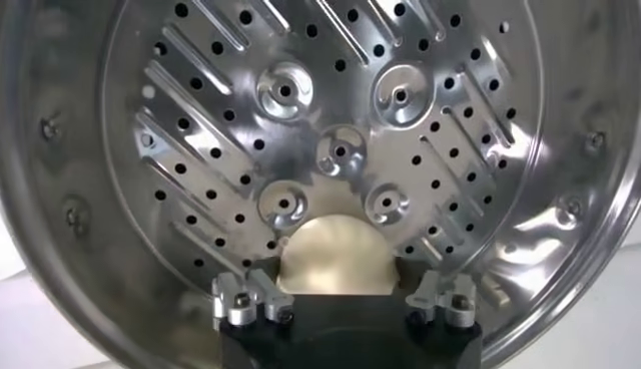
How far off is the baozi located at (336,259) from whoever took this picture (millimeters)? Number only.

233

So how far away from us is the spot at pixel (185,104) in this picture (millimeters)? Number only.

191

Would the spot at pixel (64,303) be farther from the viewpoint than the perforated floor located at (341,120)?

no

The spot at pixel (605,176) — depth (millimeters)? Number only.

183

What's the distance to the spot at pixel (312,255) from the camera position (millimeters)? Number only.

235

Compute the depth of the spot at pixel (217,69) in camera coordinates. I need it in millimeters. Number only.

187

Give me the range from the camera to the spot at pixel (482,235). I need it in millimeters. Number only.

249

